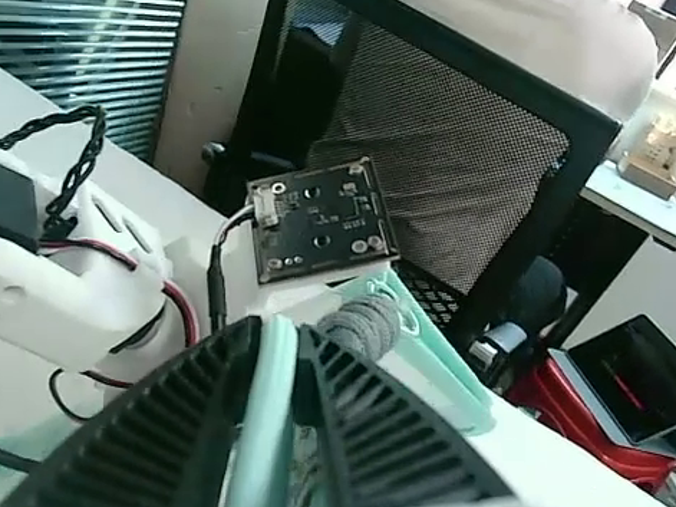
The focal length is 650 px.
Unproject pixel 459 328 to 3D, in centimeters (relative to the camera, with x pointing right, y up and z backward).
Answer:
(16.6, -10.2, -89.6)

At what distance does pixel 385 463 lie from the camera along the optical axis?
0.089 m

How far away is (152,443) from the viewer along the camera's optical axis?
0.095m

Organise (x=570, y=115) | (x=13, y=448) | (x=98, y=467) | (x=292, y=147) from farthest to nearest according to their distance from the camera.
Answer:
(x=292, y=147)
(x=570, y=115)
(x=13, y=448)
(x=98, y=467)

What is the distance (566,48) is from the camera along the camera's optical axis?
89.9 cm

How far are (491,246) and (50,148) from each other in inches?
21.53

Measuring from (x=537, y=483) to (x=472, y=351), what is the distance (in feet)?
1.316

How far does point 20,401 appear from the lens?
0.361 m

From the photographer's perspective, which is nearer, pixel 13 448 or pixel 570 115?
pixel 13 448

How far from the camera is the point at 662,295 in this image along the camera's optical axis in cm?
212.3

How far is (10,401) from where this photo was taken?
0.357 m

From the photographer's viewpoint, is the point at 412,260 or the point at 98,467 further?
the point at 412,260

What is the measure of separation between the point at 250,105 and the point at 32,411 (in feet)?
2.278

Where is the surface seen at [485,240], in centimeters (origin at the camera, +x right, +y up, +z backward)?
(19.4, 1.7, -86.2)

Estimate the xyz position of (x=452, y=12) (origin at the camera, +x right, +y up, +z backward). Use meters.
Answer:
(0.160, 0.337, -0.904)

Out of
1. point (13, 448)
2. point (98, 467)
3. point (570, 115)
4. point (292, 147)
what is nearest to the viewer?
point (98, 467)

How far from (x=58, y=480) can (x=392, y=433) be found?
4.6cm

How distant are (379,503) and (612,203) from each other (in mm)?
1642

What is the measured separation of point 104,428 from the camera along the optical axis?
0.096m

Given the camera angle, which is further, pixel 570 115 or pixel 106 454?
pixel 570 115

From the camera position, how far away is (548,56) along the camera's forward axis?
0.902 m

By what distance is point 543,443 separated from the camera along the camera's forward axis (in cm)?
57.1
